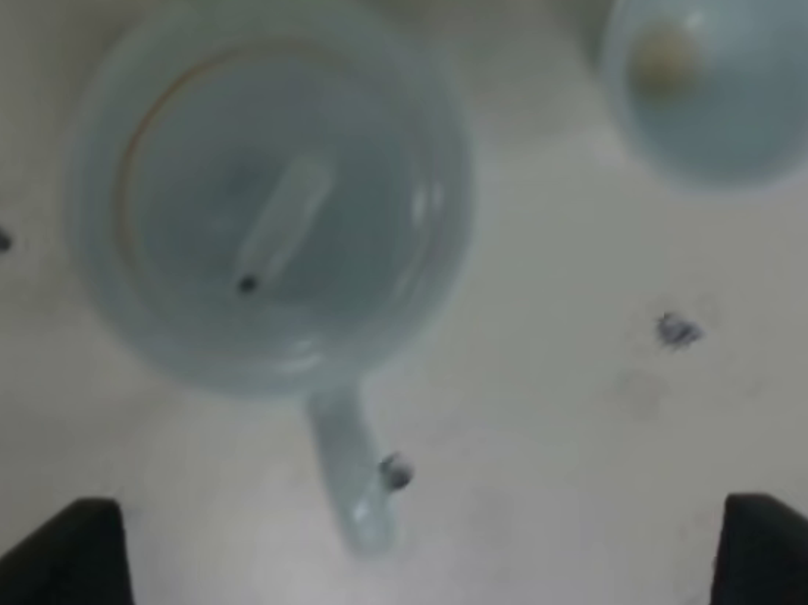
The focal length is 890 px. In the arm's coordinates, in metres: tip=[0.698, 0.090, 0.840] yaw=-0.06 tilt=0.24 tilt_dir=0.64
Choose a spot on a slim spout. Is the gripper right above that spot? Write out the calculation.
Slim spout: at (354, 482)
Going straight down, the gripper lands at: (352, 330)
Offset right in the image ≈ -0.009 m
Offset up in the image ≈ -0.009 m
Image right, in the arm's axes = (cos(yaw), sin(yaw)) = (cos(-0.06), sin(-0.06)) = (0.998, -0.060)
Image up, in the arm's axes = (-sin(yaw), cos(yaw)) = (0.060, 0.998)
Move = offset right * image right + offset up * image up = -0.009 * (0.998, -0.060) + (-0.009) * (0.060, 0.998) = (-0.010, -0.008) m
New position = tip + move = (0.698, 0.090) + (-0.010, -0.008) = (0.688, 0.082) m
Length of the move = sqrt((-0.010)^2 + (-0.008)^2) = 0.013 m
Lined up (within 0.02 m)? 0.013 < 0.02, so yes
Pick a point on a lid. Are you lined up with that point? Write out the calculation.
Lid: at (279, 210)
Going straight down, the gripper lands at: (352, 330)
Offset right in the image ≈ -0.019 m
Offset up in the image ≈ 0.041 m
Image right, in the arm's axes = (cos(yaw), sin(yaw)) = (cos(-0.06), sin(-0.06)) = (0.998, -0.060)
Image up, in the arm's axes = (-sin(yaw), cos(yaw)) = (0.060, 0.998)
Move = offset right * image right + offset up * image up = -0.019 * (0.998, -0.060) + 0.041 * (0.060, 0.998) = (-0.017, 0.042) m
New position = tip + move = (0.698, 0.090) + (-0.017, 0.042) = (0.681, 0.132) m
Length of the move = sqrt((-0.017)^2 + 0.042^2) = 0.045 m
Lined up (within 0.02 m)? 0.045 >= 0.02, so no
